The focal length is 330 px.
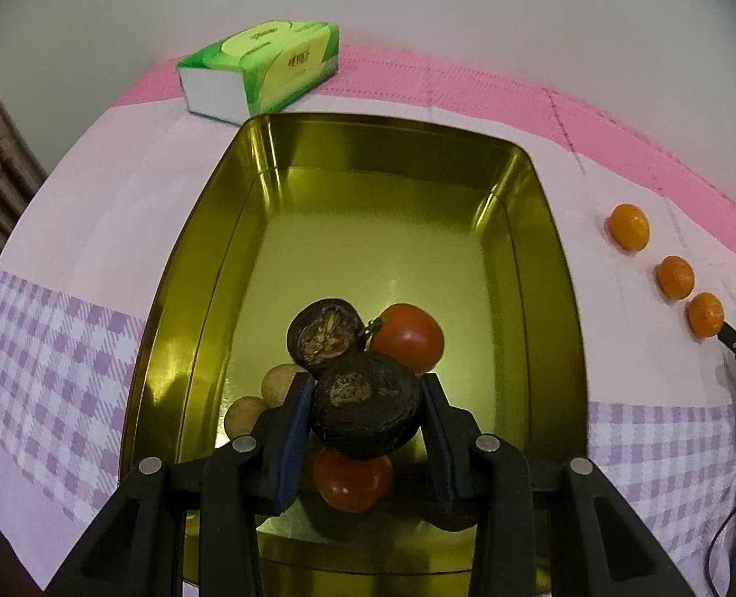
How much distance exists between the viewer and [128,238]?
179 millimetres

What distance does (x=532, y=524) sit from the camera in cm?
4.8

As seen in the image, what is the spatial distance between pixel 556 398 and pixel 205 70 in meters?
0.327

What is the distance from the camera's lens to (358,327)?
14.4cm

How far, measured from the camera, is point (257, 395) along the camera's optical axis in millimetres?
144

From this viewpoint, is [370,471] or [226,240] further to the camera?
[226,240]

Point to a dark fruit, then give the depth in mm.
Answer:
(366,405), 101 mm

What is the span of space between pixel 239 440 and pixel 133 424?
0.056 metres

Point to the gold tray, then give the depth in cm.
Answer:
(200, 278), 14.5 cm

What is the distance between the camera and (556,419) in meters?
0.121

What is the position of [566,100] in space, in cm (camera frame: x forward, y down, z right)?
(31.2, -26.1, 26.2)

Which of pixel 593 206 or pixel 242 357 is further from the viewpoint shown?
pixel 593 206

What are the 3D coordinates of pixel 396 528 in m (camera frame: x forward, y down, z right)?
(0.120, 0.104, 0.013)

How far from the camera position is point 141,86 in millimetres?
291

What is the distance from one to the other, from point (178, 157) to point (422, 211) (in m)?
0.201

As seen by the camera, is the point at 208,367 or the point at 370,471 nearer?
the point at 370,471

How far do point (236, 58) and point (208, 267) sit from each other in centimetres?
17.6

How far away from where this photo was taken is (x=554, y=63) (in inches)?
11.21

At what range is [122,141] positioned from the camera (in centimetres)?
23.3
